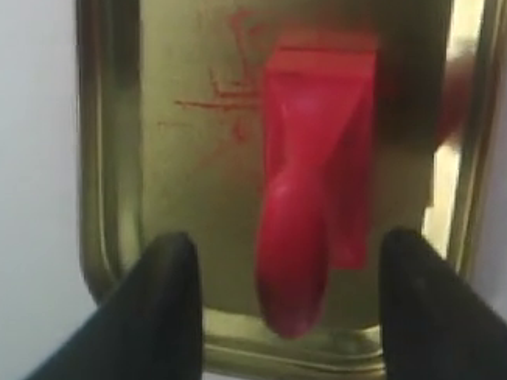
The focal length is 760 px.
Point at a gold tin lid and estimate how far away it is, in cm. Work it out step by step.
Location: (100, 83)
Opposite edges: (80, 82), (496, 82)
Apparent size = 496 - 80 = 416 px
Physical size ≈ 9.1 cm
Distance = focal length × physical size / apparent size = 760 × 9.1 / 416 = 16.6 cm
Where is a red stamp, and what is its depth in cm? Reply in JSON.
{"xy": [318, 159], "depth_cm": 12.4}
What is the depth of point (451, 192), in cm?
16.3
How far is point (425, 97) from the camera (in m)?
0.160
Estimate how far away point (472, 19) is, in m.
0.154
